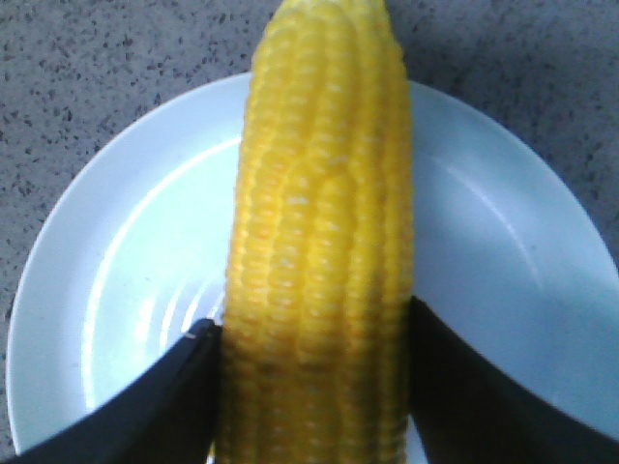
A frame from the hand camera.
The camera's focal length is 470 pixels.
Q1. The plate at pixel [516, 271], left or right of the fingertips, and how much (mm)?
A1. 61 millimeters right

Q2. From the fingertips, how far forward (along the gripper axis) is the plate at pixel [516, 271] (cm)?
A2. 3.3 centimeters

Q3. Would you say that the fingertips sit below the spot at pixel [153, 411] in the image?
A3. no

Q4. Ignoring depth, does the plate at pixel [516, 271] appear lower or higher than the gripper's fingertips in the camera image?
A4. higher

